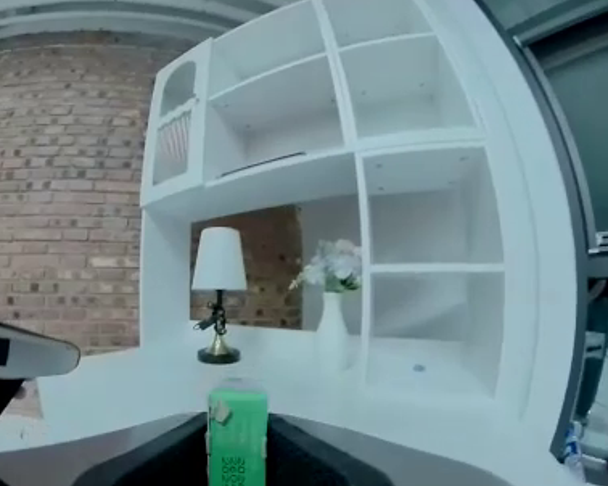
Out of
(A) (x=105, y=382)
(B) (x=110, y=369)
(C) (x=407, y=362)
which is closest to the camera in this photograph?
(A) (x=105, y=382)

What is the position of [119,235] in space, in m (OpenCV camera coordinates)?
(-0.793, -0.066, 0.886)

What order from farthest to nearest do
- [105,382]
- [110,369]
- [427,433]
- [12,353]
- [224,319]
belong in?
[224,319] → [110,369] → [105,382] → [427,433] → [12,353]

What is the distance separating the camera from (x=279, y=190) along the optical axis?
2.417ft

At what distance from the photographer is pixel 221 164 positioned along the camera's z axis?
0.75 metres

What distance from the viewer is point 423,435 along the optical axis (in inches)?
11.18

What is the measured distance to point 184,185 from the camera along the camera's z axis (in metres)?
0.68

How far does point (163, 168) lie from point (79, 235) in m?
0.52

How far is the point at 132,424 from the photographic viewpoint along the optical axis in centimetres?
22.9

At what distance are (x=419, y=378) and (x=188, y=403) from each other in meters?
0.50

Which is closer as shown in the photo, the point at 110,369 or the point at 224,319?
the point at 110,369

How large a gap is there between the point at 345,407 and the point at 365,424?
0.06 metres

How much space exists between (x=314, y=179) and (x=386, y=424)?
573 millimetres

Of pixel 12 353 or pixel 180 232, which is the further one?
pixel 180 232

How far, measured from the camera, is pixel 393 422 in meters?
0.32

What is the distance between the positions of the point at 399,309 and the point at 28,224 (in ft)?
5.05

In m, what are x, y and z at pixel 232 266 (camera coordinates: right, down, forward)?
(-0.189, 0.059, 0.632)

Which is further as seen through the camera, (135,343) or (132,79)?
(132,79)

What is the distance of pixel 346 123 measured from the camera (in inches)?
22.37

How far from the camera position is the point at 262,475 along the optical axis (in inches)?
2.61

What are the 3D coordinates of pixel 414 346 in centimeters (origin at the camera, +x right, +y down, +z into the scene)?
(30.4, 25.9, 61.5)

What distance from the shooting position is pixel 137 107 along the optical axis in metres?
1.03

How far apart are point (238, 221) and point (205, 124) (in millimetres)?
580
